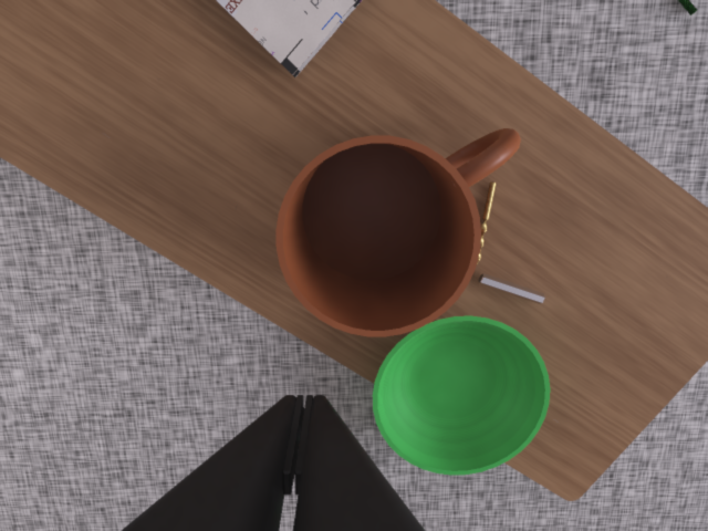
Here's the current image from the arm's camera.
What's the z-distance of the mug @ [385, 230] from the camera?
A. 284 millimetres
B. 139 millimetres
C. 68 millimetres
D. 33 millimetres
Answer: A. 284 millimetres
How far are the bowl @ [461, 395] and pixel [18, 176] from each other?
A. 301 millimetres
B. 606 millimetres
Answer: A. 301 millimetres
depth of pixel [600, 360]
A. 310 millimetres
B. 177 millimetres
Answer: A. 310 millimetres
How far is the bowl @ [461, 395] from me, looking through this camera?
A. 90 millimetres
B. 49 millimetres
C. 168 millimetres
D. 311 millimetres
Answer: D. 311 millimetres
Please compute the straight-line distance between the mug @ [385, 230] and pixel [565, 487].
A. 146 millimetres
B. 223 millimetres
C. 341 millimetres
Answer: B. 223 millimetres
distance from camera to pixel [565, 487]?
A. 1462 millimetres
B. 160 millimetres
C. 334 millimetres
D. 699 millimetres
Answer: C. 334 millimetres
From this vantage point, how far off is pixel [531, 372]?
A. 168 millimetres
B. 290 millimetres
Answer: B. 290 millimetres
